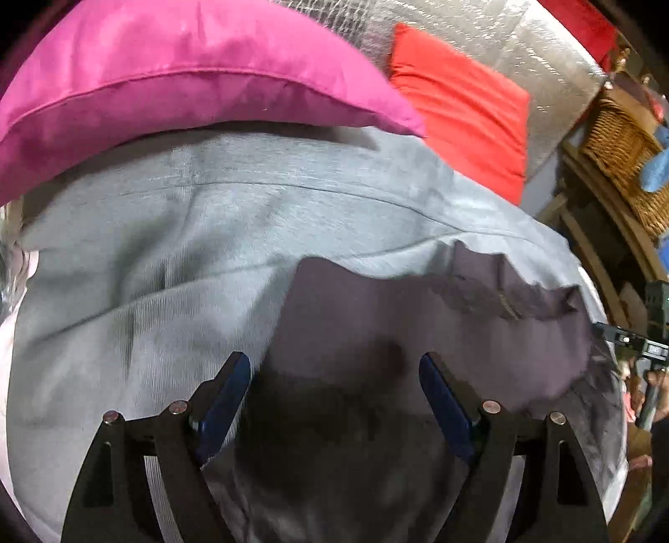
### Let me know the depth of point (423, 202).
about 25.9 cm

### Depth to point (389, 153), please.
about 24.2 cm

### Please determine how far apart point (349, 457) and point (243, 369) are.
about 7.3 cm

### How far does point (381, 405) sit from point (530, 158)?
about 78.5 cm

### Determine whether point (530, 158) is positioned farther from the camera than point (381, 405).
yes

